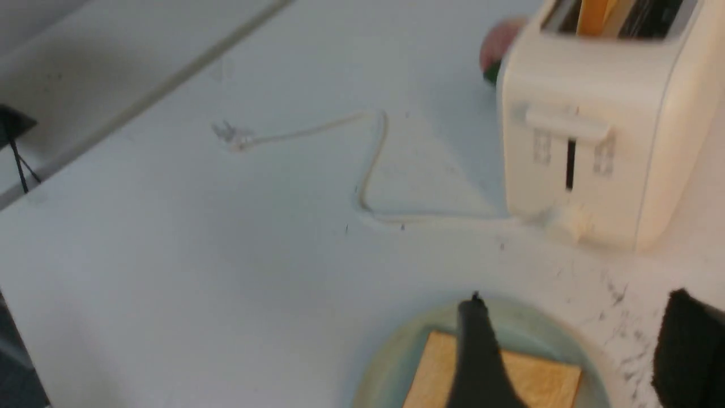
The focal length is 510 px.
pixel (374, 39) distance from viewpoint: 79.8 cm
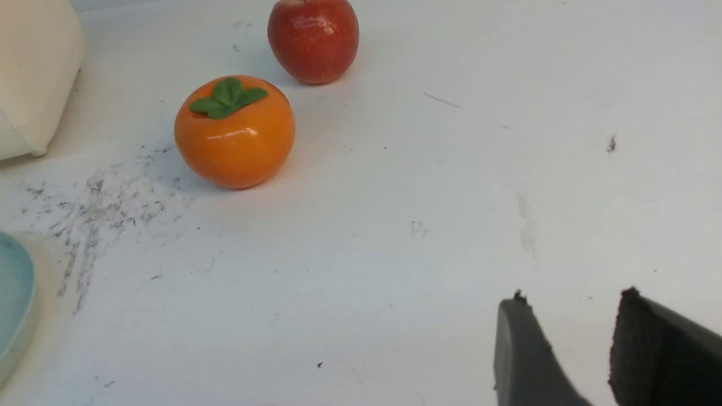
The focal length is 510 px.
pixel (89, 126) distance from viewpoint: 47.5 cm
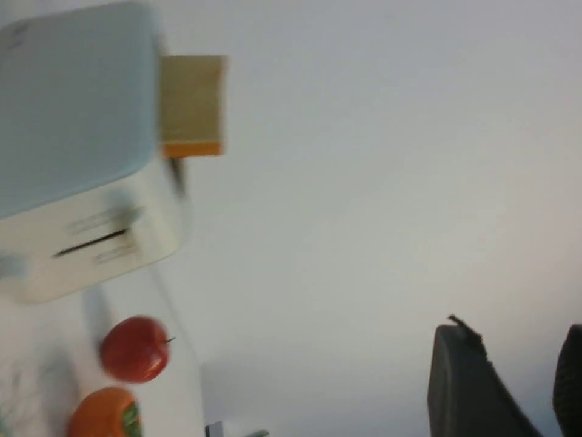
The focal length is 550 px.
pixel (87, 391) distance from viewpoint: 62.0 cm
